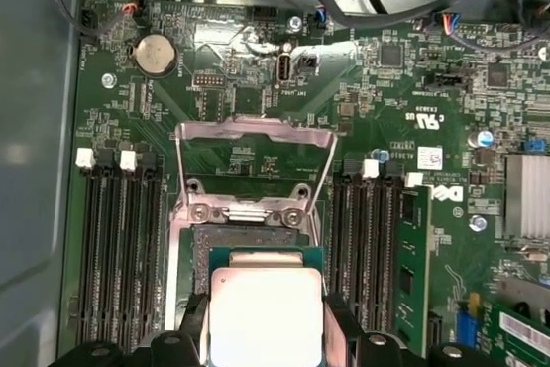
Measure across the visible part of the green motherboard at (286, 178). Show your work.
True size: about 22.4 cm
Endpoints: (70, 178), (504, 178)
Apparent size = 504 - 70 = 434 px
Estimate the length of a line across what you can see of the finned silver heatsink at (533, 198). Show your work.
True size: about 4.0 cm
Endpoints: (533, 156), (533, 237)
Apparent size = 237 - 156 = 81 px
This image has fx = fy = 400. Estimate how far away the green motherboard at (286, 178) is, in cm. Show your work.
Distance from the camera = focal length * true size / apparent size = 400 * 22.4 / 434 = 20.6 cm
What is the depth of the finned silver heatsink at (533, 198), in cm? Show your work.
Distance from the camera = focal length * true size / apparent size = 400 * 4.0 / 81 = 19.8 cm
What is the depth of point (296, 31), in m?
0.206
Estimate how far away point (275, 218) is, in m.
0.194
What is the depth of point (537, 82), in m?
0.208
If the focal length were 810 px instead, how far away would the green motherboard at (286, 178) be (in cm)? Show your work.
Distance from the camera = focal length * true size / apparent size = 810 * 22.4 / 434 = 41.8 cm
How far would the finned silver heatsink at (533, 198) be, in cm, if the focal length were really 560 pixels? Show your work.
Distance from the camera = focal length * true size / apparent size = 560 * 4.0 / 81 = 27.7 cm
